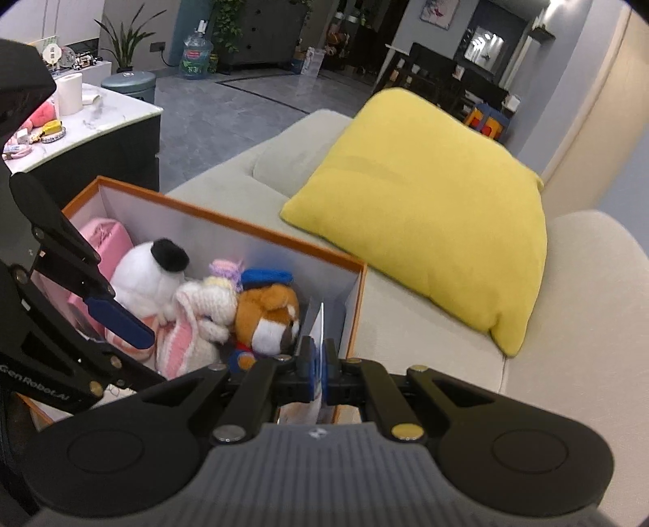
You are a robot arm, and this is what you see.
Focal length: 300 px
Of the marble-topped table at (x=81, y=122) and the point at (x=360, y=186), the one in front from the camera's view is the point at (x=360, y=186).
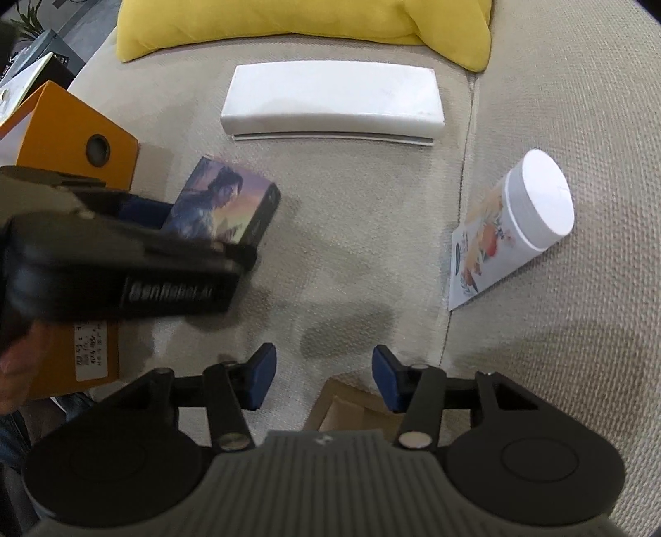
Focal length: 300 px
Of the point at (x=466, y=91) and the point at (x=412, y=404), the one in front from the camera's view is the point at (x=412, y=404).
